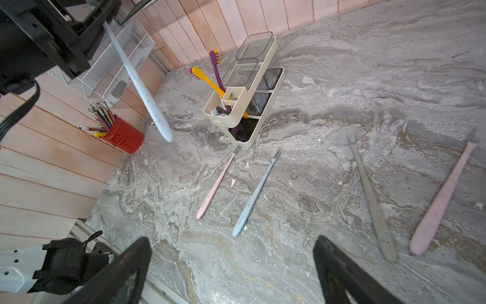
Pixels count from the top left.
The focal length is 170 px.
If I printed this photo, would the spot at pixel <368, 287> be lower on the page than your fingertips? Yes.
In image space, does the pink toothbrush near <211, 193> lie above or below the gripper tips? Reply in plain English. In the image, the pink toothbrush near <211, 193> is above the gripper tips.
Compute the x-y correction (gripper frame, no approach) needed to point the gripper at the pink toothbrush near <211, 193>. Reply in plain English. To center the pink toothbrush near <211, 193> on the tool axis, the gripper moves 5.4 cm left and 17.6 cm down.
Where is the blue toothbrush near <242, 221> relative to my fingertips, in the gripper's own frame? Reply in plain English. Move 1.5 cm right, 18.0 cm down and 18.1 cm forward.
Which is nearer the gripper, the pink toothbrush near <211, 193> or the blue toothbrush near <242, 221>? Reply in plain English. That would be the blue toothbrush.
